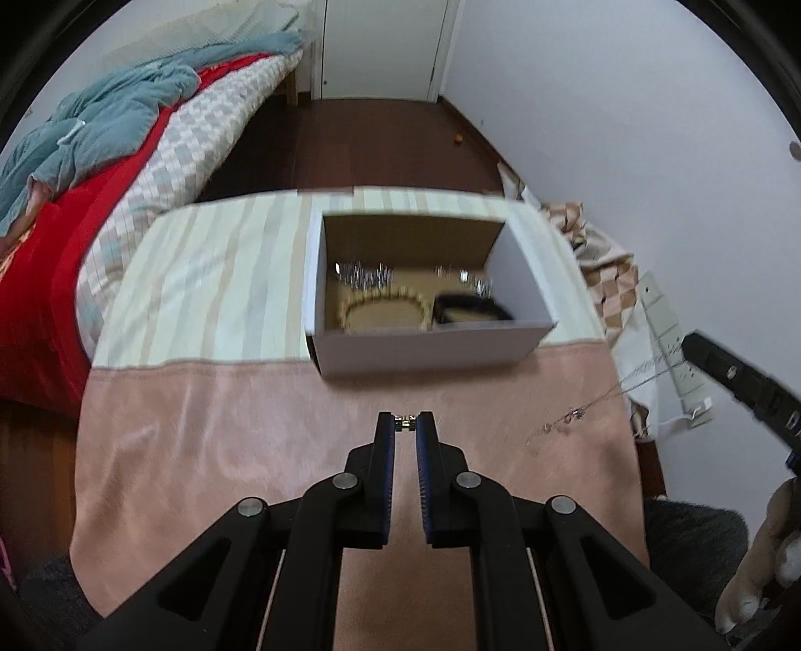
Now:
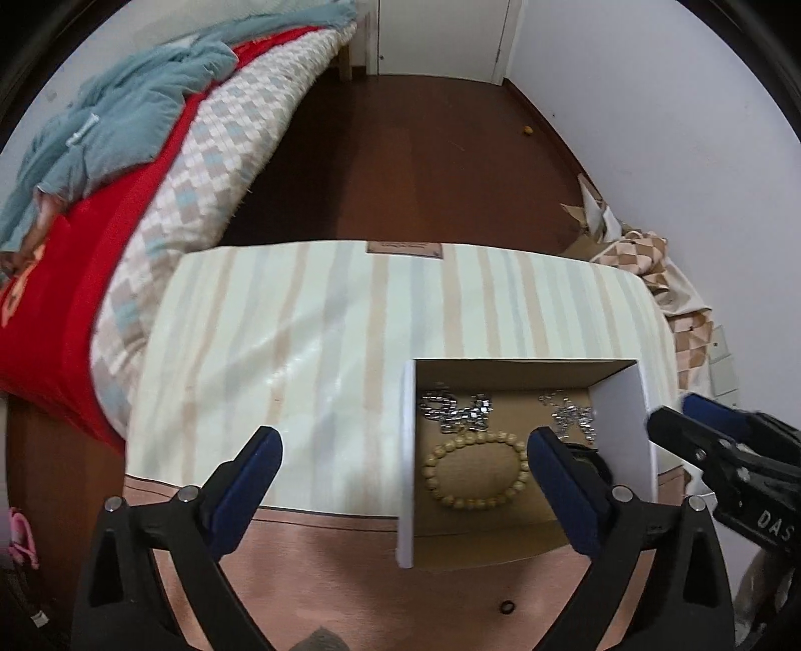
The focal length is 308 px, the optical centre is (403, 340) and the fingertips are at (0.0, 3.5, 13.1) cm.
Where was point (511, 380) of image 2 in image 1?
[410, 248]
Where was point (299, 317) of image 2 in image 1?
[245, 234]
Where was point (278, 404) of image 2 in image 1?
[225, 285]
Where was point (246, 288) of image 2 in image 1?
[208, 224]
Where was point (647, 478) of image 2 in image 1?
[542, 308]
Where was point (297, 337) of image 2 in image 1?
[243, 245]
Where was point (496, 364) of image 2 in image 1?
[391, 220]
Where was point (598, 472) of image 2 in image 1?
[498, 317]
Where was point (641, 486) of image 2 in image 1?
[538, 312]
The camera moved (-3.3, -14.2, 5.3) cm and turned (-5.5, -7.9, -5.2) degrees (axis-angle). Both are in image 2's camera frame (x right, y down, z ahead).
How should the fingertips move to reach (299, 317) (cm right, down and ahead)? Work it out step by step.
Match in image 1: (245, 234)
Lens distortion: too large to triangulate
Estimated depth: about 24.8 cm
Right of the camera: about -8.7 cm
Down from the camera: about -1.9 cm
Offset = (right, down, depth) - fingertips = (-8.7, -1.9, 24.8) - (0.0, 3.5, 13.1) = (-8.7, -5.4, 11.7) cm
Between the fingers? no
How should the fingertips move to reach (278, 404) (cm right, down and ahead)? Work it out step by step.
Match in image 1: (225, 285)
Lens distortion: too large to triangulate
Estimated depth: about 21.9 cm
Right of the camera: about -9.6 cm
Down from the camera: about 4.9 cm
Offset = (right, down, depth) - fingertips = (-9.6, 4.9, 21.9) - (0.0, 3.5, 13.1) = (-9.6, 1.4, 8.8) cm
Between the fingers? no
